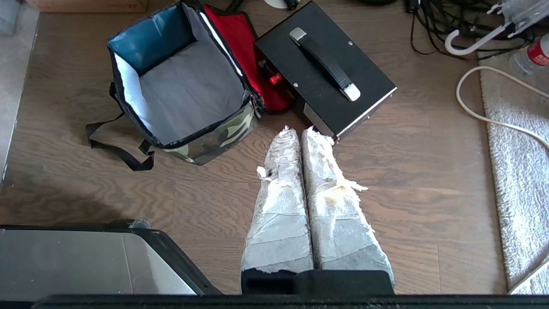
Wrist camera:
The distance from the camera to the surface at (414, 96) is 697 millimetres.
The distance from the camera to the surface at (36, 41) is 762 millimetres.
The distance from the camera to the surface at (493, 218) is 643 millimetres.
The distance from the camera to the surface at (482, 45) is 708 millimetres.
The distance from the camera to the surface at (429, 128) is 680 millimetres.
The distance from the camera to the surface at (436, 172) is 661 millimetres.
